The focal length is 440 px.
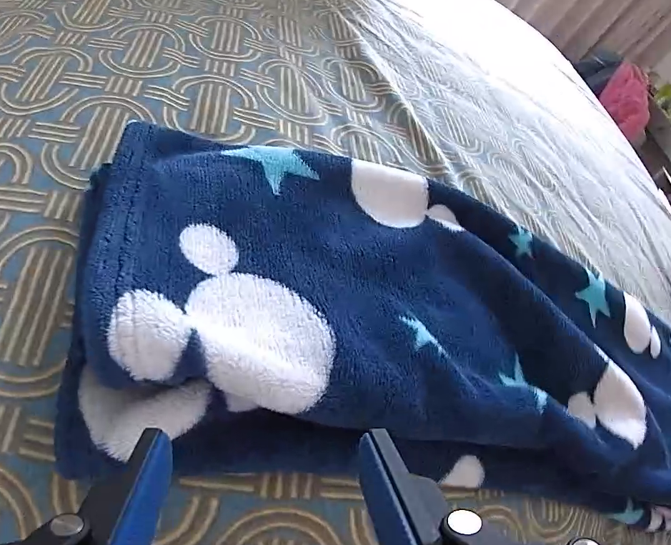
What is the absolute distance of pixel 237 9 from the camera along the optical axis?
38.3 centimetres

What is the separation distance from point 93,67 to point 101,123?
6.6 centimetres

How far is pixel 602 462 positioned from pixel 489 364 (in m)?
0.110

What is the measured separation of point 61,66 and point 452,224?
0.281 m

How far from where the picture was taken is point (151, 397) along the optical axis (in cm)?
13.6

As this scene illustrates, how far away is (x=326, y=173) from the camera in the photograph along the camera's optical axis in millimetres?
231

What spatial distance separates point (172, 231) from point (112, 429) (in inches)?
3.26

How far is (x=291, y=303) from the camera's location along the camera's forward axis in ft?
0.576

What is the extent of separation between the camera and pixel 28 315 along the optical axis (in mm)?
153

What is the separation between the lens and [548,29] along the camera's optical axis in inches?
85.29

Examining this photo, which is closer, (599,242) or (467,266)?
(467,266)

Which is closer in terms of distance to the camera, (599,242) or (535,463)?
(535,463)

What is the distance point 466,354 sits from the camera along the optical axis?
8.35 inches

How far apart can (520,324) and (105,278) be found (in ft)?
0.721

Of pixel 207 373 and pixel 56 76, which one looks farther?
pixel 56 76

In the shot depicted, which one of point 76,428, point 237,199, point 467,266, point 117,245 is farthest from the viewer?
point 467,266

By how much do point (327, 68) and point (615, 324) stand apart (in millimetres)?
341

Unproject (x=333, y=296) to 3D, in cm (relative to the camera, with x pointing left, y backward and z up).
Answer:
(0.1, -18.8, -1.0)

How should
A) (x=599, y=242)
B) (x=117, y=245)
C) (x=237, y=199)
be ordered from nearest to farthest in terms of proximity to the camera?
(x=117, y=245) → (x=237, y=199) → (x=599, y=242)

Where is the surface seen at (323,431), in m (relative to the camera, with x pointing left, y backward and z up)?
(0.004, -0.172, -0.065)

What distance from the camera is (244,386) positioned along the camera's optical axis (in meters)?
0.143

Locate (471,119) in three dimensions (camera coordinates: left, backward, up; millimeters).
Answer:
(-160, -471, 178)

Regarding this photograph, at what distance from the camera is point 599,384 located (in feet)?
0.806
